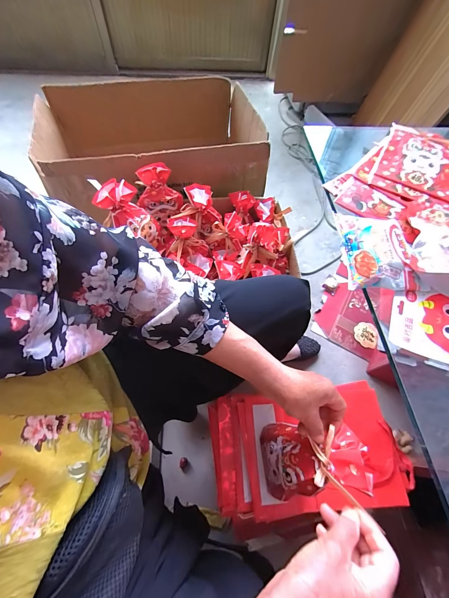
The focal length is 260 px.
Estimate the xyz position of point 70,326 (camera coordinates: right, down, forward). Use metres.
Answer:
(-0.142, 0.026, 0.236)

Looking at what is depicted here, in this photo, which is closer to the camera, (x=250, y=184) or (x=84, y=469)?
(x=84, y=469)

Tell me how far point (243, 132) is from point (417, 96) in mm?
846

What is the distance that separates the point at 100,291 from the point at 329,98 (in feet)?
5.667

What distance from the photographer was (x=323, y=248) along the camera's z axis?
1.011m

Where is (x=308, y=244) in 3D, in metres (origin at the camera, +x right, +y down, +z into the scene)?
(0.335, -0.216, 1.022)

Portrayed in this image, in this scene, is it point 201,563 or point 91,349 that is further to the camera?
point 201,563

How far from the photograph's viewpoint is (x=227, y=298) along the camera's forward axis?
1.121 feet

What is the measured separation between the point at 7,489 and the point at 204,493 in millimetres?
568

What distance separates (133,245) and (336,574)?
13.87 inches

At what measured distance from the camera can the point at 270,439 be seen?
0.426 m

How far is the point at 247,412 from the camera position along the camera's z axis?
0.507 metres

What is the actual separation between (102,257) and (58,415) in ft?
0.495

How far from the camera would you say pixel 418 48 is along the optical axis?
1041 mm

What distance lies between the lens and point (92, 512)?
0.237m

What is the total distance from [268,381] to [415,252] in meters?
0.279

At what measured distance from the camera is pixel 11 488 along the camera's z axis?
0.191 metres

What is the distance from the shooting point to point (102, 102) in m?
0.825

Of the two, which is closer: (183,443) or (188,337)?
(188,337)

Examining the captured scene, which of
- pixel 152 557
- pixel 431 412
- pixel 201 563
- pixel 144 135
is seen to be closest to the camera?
pixel 152 557

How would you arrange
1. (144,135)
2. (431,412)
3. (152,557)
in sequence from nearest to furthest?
(152,557), (431,412), (144,135)

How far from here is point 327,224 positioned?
1064 millimetres

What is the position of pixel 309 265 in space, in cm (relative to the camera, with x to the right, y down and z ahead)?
(32.5, -12.8, 97.5)
